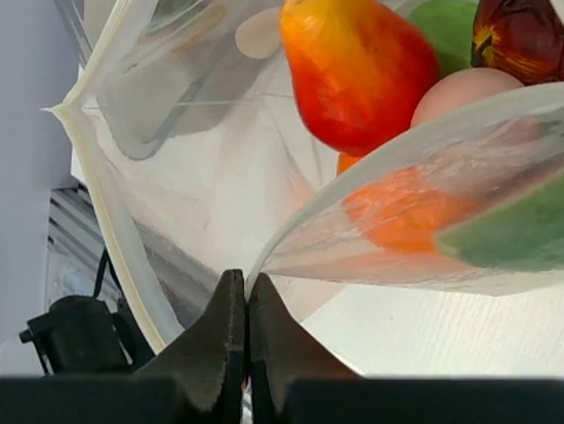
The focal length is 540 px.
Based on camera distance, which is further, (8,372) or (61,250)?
(61,250)

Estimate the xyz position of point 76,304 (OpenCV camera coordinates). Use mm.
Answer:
(-186, 83, 478)

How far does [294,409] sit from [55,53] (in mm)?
738

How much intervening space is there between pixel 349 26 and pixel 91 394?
208 mm

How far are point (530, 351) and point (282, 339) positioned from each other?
0.279m

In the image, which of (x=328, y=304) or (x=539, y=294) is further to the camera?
(x=328, y=304)

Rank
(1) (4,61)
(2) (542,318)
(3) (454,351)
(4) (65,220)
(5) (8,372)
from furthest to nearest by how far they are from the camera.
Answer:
(4) (65,220) > (1) (4,61) > (5) (8,372) > (3) (454,351) > (2) (542,318)

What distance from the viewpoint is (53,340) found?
1.490 feet

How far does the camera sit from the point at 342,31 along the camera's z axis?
218mm

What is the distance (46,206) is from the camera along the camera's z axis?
749 millimetres

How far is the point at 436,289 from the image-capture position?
360mm

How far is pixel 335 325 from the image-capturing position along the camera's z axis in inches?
16.69

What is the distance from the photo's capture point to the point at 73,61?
0.698m

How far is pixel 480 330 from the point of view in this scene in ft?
1.131

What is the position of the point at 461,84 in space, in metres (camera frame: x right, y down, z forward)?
(0.068, -0.048, 0.207)

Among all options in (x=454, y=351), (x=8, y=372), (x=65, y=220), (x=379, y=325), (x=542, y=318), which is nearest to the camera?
(x=542, y=318)

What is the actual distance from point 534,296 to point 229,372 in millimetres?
285

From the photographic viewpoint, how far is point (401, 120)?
0.752 ft

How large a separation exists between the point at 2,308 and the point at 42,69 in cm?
34.5

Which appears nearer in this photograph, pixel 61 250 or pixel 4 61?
pixel 4 61

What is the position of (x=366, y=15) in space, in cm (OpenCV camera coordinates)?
(3.4, -7.9, 22.0)

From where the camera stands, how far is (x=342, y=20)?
21.8cm

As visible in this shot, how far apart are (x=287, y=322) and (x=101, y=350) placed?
403 millimetres
